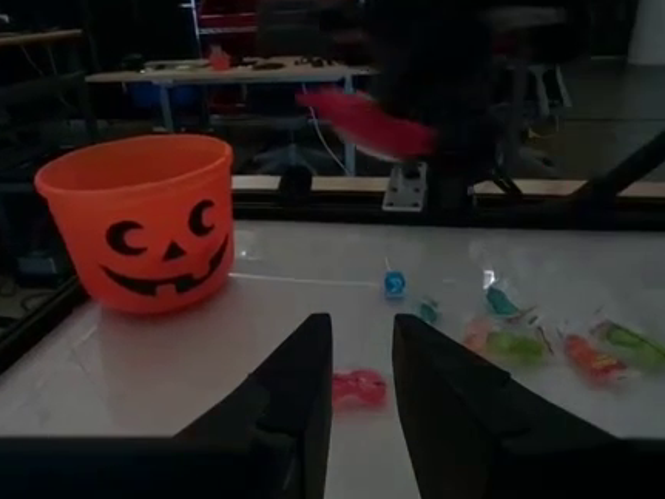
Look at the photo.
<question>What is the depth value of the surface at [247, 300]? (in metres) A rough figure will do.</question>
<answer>Around 0.48 metres.</answer>
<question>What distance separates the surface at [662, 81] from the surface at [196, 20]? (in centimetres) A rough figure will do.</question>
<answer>roughly 432 centimetres</answer>
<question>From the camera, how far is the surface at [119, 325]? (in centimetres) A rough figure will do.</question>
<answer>46 centimetres, roughly.</answer>
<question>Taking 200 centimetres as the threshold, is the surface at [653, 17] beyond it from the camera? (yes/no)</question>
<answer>Yes</answer>
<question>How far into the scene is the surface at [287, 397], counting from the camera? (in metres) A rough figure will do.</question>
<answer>Close to 0.07 metres.</answer>
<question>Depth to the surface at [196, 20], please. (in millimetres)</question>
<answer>3528 millimetres, roughly.</answer>
